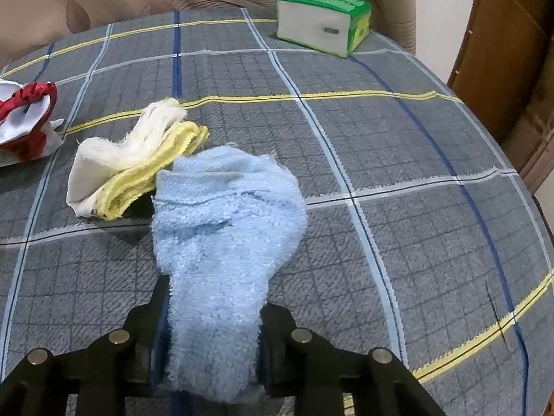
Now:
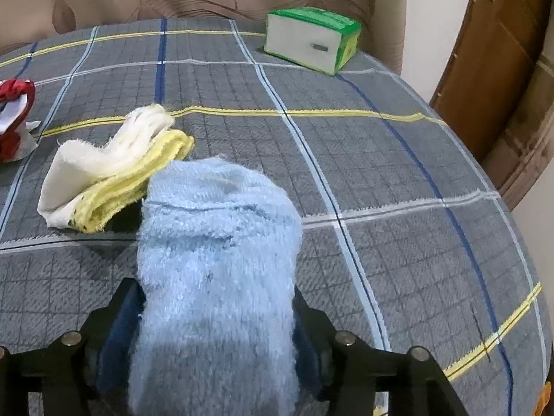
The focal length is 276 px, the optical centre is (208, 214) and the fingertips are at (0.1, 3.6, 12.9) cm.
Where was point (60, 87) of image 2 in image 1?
[80, 85]
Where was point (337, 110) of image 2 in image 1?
[350, 92]
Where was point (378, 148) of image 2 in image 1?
[392, 128]
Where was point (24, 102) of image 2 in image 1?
[47, 102]
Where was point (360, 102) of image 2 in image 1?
[373, 82]
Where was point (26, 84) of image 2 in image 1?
[47, 85]
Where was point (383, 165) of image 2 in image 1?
[396, 145]
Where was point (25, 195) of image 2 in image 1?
[54, 189]
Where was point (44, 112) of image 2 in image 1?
[67, 110]
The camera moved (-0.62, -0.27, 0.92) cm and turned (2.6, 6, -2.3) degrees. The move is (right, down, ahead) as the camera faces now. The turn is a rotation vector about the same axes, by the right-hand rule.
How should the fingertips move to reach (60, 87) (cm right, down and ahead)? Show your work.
Same point in image 1: (80, 85)
Lens distortion: too large to triangulate
Estimated depth ≈ 24.5 cm
Right of the camera ≈ -16.0 cm
Down from the camera ≈ -13.9 cm
From the fingertips = (right, down, depth) − fingertips = (-16.0, -13.9, 24.5) − (0.1, 3.6, 12.9) = (-16.1, -17.5, 11.6) cm
Between the fingers? no
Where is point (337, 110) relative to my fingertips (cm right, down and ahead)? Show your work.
Same point in image 1: (350, 92)
Lens distortion: too large to triangulate
Estimated depth ≈ 22.3 cm
Right of the camera ≈ 12.0 cm
Down from the camera ≈ -9.7 cm
From the fingertips = (right, down, depth) − fingertips = (12.0, -9.7, 22.3) − (0.1, 3.6, 12.9) = (11.9, -13.3, 9.4) cm
Between the fingers? no
